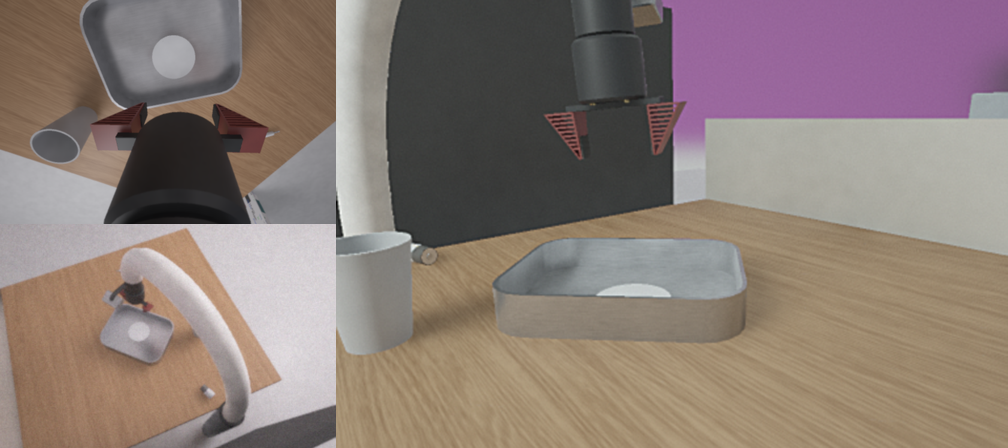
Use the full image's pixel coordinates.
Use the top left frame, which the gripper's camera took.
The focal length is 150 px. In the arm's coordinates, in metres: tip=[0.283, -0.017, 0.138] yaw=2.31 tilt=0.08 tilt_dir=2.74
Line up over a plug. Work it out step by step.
Plug: pixel (271, 133)
Going straight down, the gripper lands at: (175, 70)
Error right in the image ~ 0.256 m
Error up in the image ~ -0.173 m
Image right, in the arm's axes = (cos(yaw), sin(yaw)) = (cos(2.31), sin(2.31)) = (-0.674, 0.739)
Image up, in the arm's axes = (-sin(yaw), cos(yaw)) = (-0.739, -0.674)
Move = error right * image right + error up * image up = 0.256 * (-0.674, 0.739) + (-0.173) * (-0.739, -0.674) = (-0.045, 0.306) m
Goal = tip + move = (0.283, -0.017) + (-0.045, 0.306) = (0.238, 0.289) m
Length of the move = sqrt((-0.045)**2 + 0.306**2) = 0.309 m
Already lined up (within 0.02 m)? 0.309 >= 0.02, so no
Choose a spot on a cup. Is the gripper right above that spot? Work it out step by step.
Cup: pixel (60, 142)
Going straight down, the gripper lands at: (175, 70)
Error right in the image ~ -0.230 m
Error up in the image ~ -0.133 m
Image right, in the arm's axes = (cos(yaw), sin(yaw)) = (cos(2.31), sin(2.31)) = (-0.674, 0.739)
Image up, in the arm's axes = (-sin(yaw), cos(yaw)) = (-0.739, -0.674)
Move = error right * image right + error up * image up = -0.230 * (-0.674, 0.739) + (-0.133) * (-0.739, -0.674) = (0.253, -0.080) m
Goal = tip + move = (0.283, -0.017) + (0.253, -0.080) = (0.536, -0.097) m
Length of the move = sqrt(0.253**2 + (-0.080)**2) = 0.265 m
Lined up (within 0.02 m)? 0.265 >= 0.02, so no
